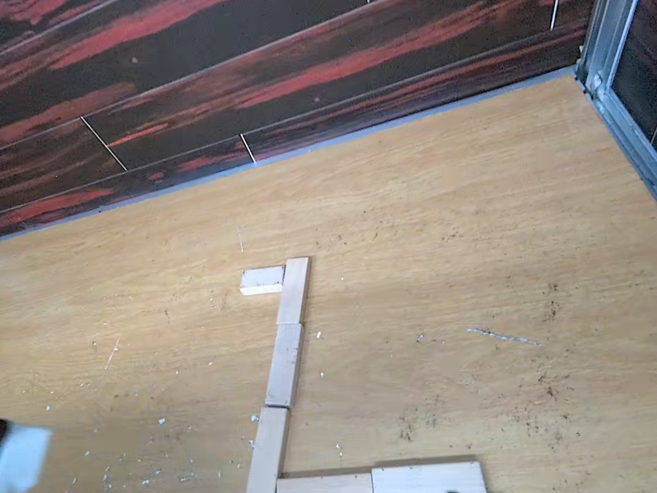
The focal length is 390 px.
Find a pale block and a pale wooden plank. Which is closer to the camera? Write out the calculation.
Pale block: pixel (407, 487), depth ≈ 33.4 cm
Pale wooden plank: pixel (289, 332), depth ≈ 45.3 cm
Depths: 33.4 < 45.3
Answer: pale block
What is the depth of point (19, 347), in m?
0.62
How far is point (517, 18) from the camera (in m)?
0.49
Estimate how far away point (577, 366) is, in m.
0.35
